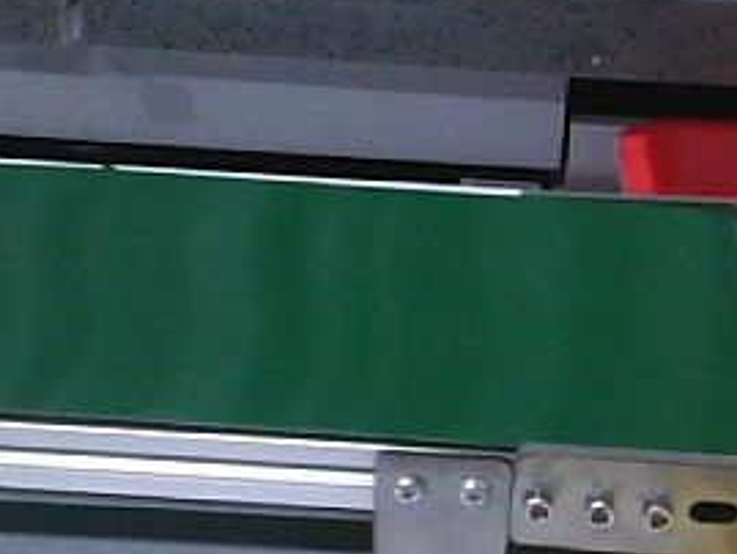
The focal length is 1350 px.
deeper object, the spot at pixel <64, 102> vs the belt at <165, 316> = spot at pixel <64, 102>
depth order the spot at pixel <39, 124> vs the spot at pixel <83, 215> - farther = spot at pixel <39, 124>
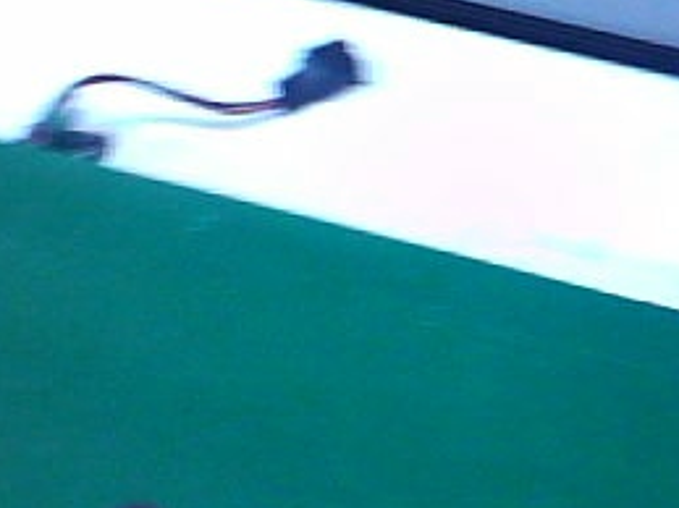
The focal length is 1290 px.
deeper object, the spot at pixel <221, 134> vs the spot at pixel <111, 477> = spot at pixel <221, 134>
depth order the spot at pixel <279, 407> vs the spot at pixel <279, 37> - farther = spot at pixel <279, 37>
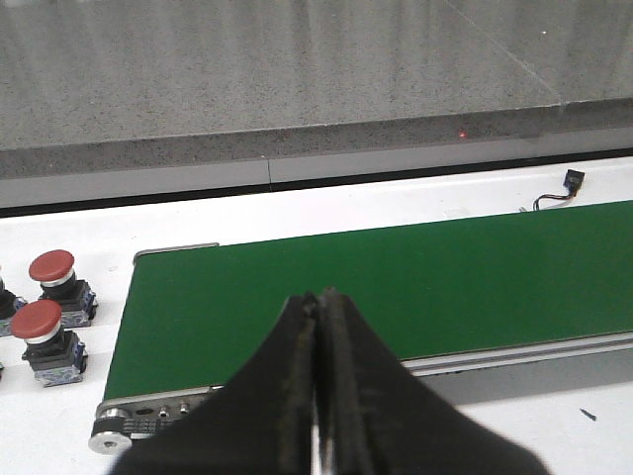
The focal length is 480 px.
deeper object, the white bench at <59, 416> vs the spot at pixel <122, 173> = spot at pixel <122, 173>
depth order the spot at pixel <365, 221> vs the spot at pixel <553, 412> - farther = spot at pixel <365, 221>
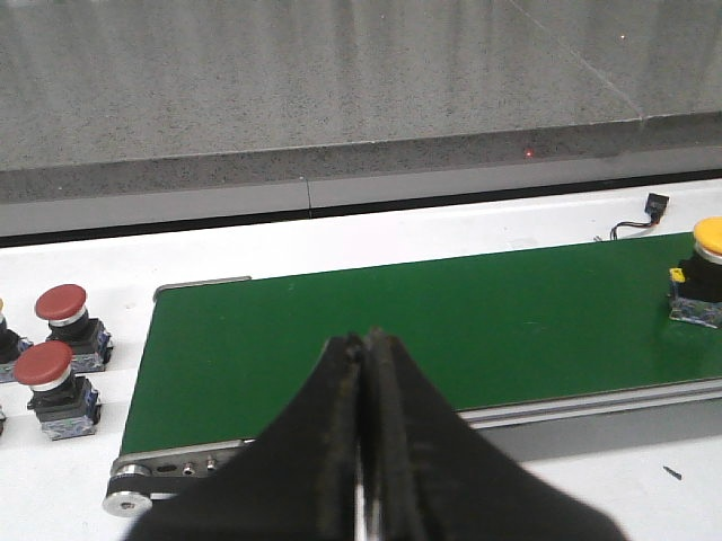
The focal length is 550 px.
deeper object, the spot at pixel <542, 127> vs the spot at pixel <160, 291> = spot at pixel <542, 127>
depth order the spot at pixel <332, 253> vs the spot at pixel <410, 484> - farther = spot at pixel <332, 253>
